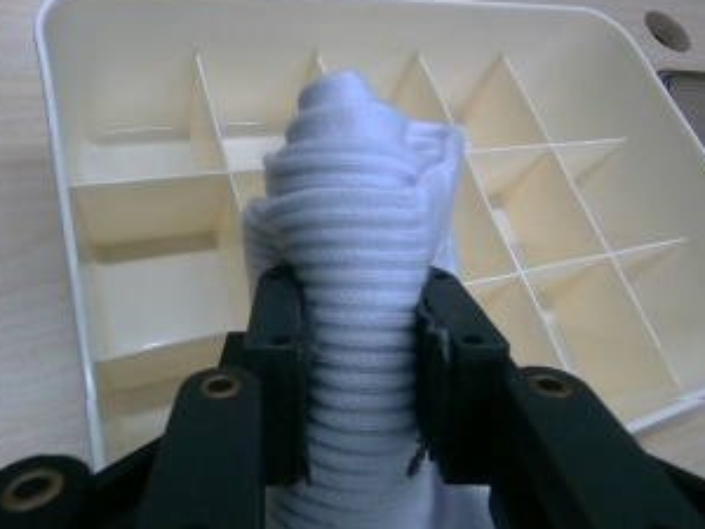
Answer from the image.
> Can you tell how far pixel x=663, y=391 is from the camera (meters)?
0.238 m
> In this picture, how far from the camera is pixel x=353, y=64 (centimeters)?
25.9 cm
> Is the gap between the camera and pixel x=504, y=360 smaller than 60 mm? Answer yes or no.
no
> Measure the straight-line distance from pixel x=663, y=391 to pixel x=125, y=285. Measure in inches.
9.5 in
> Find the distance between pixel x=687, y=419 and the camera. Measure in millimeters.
289 mm
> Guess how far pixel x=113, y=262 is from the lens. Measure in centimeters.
21.2 cm
